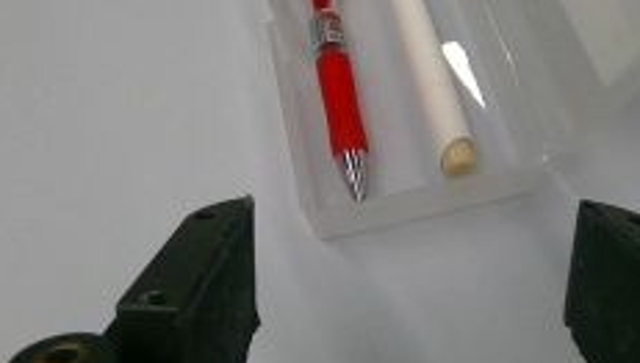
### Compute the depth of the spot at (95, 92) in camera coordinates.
Estimated at 0.226 meters.

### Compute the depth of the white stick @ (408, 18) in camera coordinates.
Estimated at 0.206 meters.

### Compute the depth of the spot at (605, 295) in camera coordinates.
Estimated at 0.086 meters.

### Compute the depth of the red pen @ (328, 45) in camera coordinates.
Estimated at 0.204 meters.

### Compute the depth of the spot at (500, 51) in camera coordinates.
Estimated at 0.207 meters.

